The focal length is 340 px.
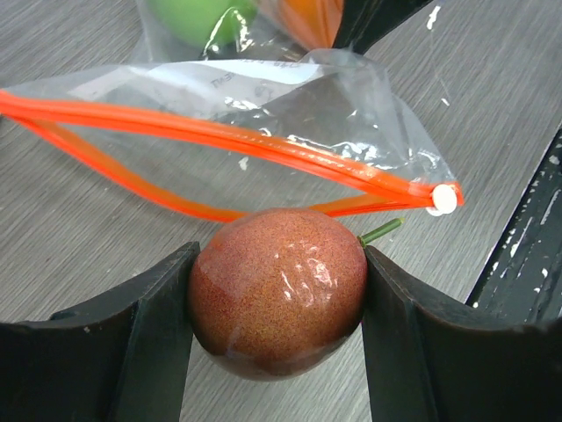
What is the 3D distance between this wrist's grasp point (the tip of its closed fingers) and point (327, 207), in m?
0.07

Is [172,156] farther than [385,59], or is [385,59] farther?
[385,59]

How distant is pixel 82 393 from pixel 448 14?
1.303 ft

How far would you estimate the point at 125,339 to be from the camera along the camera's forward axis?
0.243ft

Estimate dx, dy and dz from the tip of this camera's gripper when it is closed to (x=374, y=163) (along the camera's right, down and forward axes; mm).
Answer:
(49, -42, 22)

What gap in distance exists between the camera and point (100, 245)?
226 mm

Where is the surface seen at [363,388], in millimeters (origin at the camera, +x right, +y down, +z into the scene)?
(54, 115, 224)

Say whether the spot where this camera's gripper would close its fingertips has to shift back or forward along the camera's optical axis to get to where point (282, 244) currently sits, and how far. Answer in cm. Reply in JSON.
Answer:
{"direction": "back", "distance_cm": 4.2}

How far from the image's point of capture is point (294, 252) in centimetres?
10.7

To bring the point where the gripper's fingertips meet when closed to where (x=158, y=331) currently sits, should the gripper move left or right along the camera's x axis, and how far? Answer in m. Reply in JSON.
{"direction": "left", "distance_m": 0.031}

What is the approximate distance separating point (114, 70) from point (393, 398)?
0.568 ft

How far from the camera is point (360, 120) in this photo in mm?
176

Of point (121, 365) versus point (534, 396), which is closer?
point (534, 396)

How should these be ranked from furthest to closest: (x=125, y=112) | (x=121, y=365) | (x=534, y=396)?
(x=125, y=112) > (x=121, y=365) > (x=534, y=396)

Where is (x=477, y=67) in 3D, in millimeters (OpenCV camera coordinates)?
(180, -134, 313)

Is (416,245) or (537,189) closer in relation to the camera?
(416,245)

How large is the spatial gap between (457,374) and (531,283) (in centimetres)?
25.9

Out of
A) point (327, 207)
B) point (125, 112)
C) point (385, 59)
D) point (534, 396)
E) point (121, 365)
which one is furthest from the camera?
point (385, 59)

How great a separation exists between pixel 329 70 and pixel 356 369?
18.5 centimetres

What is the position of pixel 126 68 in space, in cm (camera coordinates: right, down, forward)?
(-7.2, -6.7, 15.8)

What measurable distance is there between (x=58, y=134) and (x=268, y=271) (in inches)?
5.54

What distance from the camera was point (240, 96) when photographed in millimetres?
155

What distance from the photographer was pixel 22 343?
1.82 inches

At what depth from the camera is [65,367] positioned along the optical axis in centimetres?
5.6

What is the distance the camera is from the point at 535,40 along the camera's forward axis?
0.33 meters

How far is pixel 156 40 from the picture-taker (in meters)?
0.27

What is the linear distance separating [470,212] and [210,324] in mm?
241
